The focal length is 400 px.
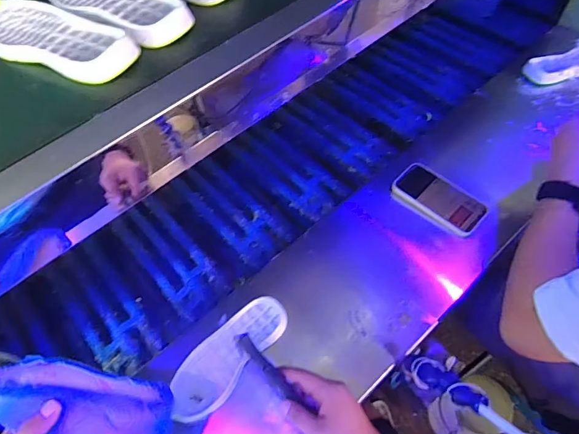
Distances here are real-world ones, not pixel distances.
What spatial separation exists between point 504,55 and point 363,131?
0.46 m

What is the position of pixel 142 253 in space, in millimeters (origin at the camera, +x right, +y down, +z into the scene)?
(-277, 68, 745)

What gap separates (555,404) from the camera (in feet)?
1.98

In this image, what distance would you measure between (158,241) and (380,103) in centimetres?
58.0

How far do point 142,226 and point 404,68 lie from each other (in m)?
0.72

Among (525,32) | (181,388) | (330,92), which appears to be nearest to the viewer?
(181,388)

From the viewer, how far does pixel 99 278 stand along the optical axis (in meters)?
0.72

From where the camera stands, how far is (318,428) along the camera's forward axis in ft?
1.55

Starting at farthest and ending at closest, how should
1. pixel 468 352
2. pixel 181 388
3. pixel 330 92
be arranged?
pixel 468 352 → pixel 330 92 → pixel 181 388

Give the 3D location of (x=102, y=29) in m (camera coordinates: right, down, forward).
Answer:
(-0.214, -0.215, 0.453)

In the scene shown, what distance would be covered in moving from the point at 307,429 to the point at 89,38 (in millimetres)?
517

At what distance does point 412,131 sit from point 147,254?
593 millimetres

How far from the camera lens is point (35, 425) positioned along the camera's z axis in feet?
1.21

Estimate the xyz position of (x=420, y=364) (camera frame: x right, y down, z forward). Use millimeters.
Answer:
(165, 186, 509)

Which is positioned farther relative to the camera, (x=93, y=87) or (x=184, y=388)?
(x=184, y=388)

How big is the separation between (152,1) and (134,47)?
0.09m

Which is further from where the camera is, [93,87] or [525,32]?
[525,32]

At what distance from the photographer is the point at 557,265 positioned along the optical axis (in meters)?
0.52

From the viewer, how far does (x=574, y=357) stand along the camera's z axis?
18.16 inches

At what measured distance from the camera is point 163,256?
2.421 ft

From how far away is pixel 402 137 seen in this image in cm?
84.7

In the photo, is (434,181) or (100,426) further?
(434,181)

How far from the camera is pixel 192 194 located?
2.635 feet
